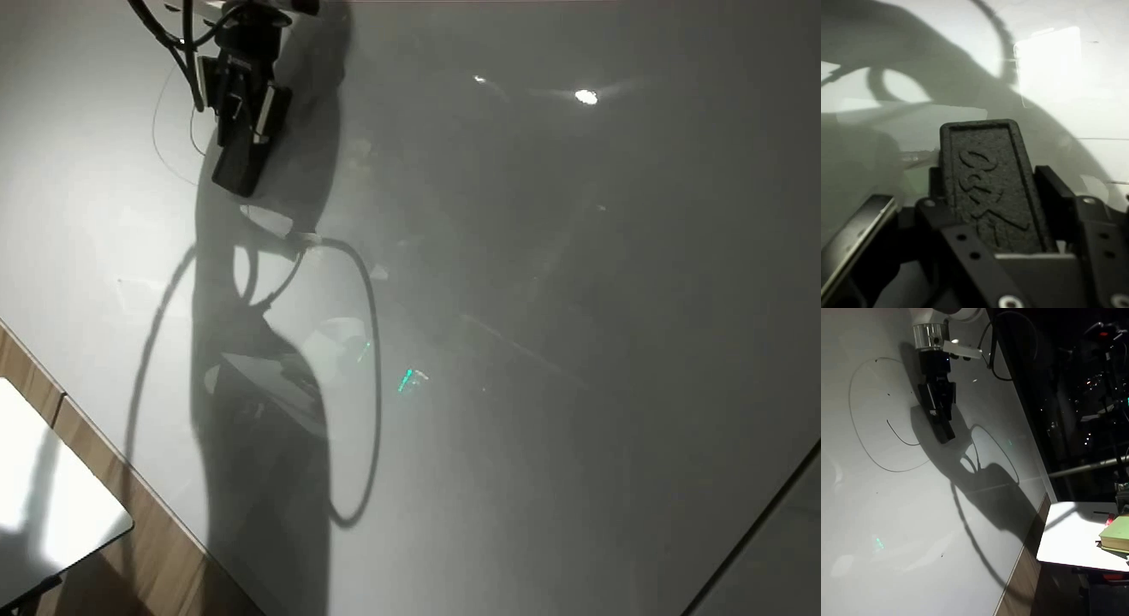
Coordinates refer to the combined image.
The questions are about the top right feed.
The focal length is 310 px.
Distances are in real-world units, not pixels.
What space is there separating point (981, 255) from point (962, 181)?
0.225 feet

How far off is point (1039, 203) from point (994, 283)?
78mm

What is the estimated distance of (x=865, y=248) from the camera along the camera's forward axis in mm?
92

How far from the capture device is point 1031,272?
92 millimetres

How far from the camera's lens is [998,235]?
137 mm

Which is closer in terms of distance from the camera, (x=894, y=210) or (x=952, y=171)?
(x=894, y=210)

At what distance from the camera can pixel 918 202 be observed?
122mm

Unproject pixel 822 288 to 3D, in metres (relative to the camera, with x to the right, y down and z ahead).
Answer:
(-0.039, 0.034, 0.076)

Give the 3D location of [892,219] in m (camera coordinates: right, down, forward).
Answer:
(-0.030, 0.024, 0.111)

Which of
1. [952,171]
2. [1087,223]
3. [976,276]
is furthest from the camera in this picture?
[952,171]

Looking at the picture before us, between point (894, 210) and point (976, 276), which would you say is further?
point (894, 210)

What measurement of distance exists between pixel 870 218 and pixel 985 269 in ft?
0.157

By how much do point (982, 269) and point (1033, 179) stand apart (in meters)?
0.097

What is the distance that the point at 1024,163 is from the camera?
16.7cm

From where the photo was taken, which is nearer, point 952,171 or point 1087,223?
point 1087,223

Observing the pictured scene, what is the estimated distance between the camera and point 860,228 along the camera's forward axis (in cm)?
10.1

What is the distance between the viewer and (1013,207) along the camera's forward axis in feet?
0.484

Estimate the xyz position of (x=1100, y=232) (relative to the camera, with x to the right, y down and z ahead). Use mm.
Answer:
(39, 25, 103)

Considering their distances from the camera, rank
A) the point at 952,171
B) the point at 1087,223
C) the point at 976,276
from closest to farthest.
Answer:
the point at 976,276, the point at 1087,223, the point at 952,171

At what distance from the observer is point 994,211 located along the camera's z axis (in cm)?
14.5

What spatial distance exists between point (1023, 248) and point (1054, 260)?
38 millimetres

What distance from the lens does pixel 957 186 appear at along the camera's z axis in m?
0.154
